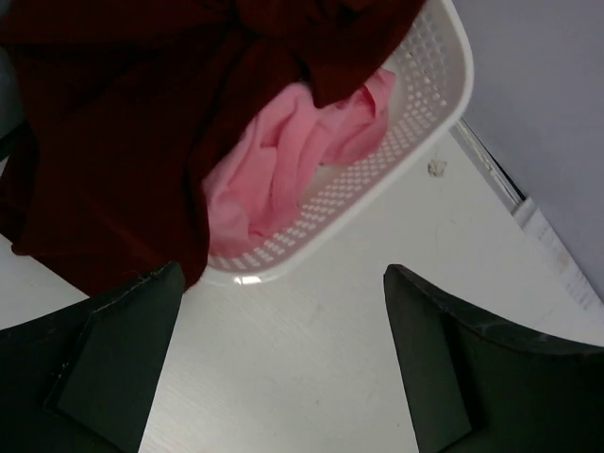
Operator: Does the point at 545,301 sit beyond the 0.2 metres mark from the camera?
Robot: Yes
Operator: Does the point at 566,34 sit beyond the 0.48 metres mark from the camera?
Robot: No
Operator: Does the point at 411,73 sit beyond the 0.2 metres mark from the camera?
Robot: Yes
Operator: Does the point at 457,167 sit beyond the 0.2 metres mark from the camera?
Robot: Yes
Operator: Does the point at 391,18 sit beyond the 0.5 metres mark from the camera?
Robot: No
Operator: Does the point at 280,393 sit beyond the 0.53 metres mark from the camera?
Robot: No
